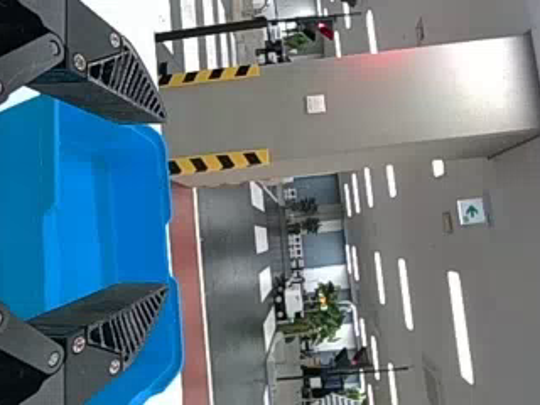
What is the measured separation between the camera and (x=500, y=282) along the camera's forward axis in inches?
126.34

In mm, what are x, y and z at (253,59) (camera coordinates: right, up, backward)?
(-285, 2613, -6715)

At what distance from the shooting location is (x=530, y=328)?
2.811 meters

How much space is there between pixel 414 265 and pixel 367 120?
397.3 cm

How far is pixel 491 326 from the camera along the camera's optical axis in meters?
3.456

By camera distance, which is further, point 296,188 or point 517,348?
point 296,188

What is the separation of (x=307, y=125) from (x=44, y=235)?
7.675 ft

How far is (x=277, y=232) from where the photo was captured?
746.2 cm

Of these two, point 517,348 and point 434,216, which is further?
point 434,216

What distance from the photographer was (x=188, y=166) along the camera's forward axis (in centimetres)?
262.1

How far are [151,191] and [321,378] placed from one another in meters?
7.484

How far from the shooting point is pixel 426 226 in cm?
505.0

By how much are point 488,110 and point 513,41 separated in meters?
0.542

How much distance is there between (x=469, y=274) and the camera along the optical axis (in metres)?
3.831

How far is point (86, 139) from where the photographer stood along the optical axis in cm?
45.5

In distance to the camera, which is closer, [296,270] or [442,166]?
[442,166]

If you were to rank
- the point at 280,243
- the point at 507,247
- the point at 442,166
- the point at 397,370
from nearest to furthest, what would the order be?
the point at 507,247 < the point at 442,166 < the point at 397,370 < the point at 280,243

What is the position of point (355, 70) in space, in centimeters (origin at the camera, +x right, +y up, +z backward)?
(59.9, 92.9, -252.7)

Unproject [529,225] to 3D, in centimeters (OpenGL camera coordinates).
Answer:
(198.8, -17.6, -267.7)

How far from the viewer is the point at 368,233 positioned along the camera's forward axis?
23.157ft

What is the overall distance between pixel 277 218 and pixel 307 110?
5.064 meters

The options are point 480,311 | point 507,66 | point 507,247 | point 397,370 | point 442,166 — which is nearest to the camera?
point 507,66

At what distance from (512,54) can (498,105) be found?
384 millimetres
